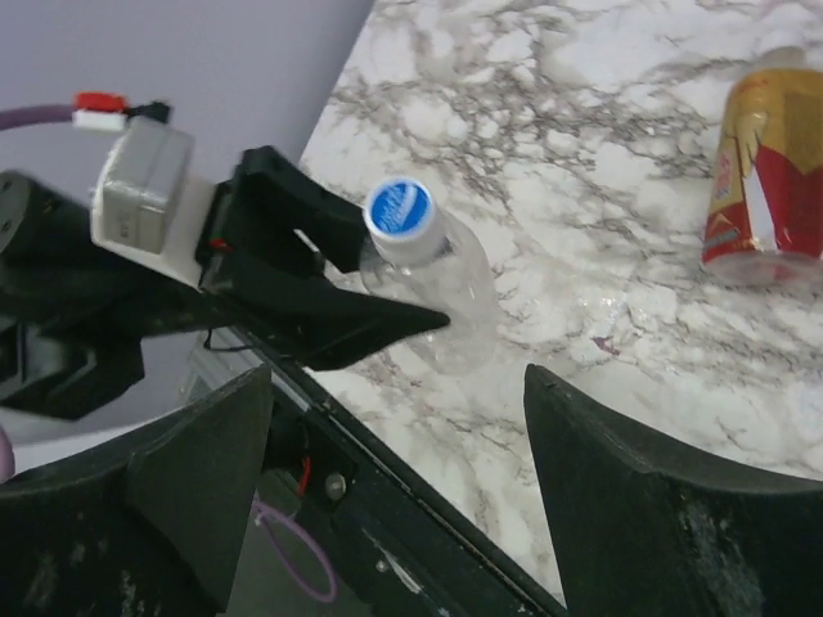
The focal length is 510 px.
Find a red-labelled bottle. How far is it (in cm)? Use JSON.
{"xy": [769, 167], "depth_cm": 33.2}
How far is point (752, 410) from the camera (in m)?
0.370
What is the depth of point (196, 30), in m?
0.621
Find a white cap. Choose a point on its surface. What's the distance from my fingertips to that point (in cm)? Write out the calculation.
Where the fingertips would meet: pixel (395, 378), depth ≈ 14.9 cm
White cap: pixel (401, 210), depth ≈ 19.9 cm
Forward = object depth − fingertip depth = 19.9 − 14.9 = 5.0 cm
Right of the fingertips ≈ 0.0 cm
Down from the fingertips ≈ -6.0 cm
Distance = √(forward² + right² + down²) = √(5.0² + 0.0² + (-6.0)²) = 7.8 cm
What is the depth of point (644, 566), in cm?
6.9
